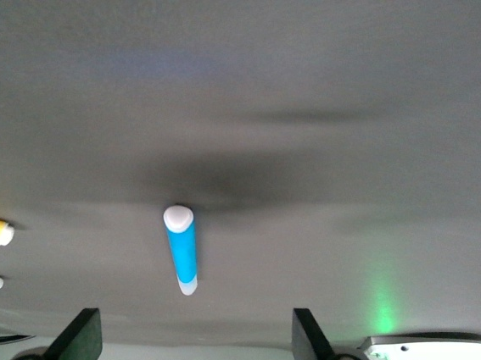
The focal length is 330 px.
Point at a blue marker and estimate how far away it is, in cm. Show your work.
Position in the image: (181, 255)
Opposite edges: (172, 252), (196, 246)
Apparent size = sqrt((196 - 172)^2 + (252 - 246)^2) = 25 px
Real size: about 1.5 cm
Distance = focal length * real size / apparent size = 330 * 1.5 / 25 = 19.8 cm
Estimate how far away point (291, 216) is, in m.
0.177
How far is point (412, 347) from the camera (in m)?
0.450
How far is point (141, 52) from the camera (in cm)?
9.5
